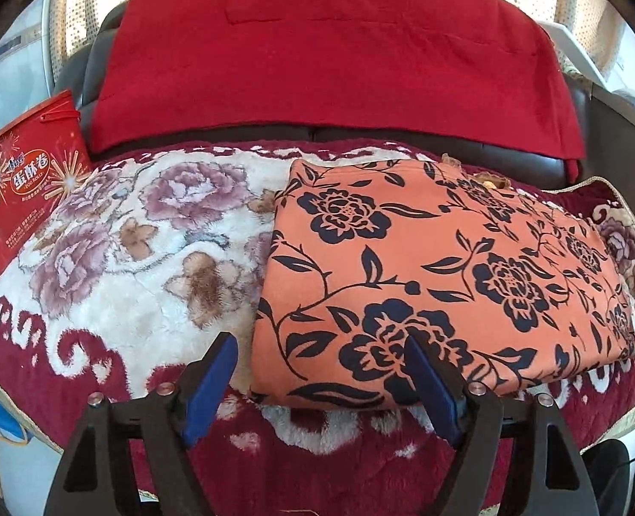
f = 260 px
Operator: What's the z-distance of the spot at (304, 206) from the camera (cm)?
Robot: About 21.7 cm.
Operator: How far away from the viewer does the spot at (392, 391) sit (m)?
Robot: About 0.120 m.
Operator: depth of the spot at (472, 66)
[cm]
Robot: About 35.3 cm.
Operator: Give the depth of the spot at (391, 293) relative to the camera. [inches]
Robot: About 6.4 in.
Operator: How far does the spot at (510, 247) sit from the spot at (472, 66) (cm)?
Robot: About 44.3 cm.
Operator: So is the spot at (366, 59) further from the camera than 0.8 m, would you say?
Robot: No.
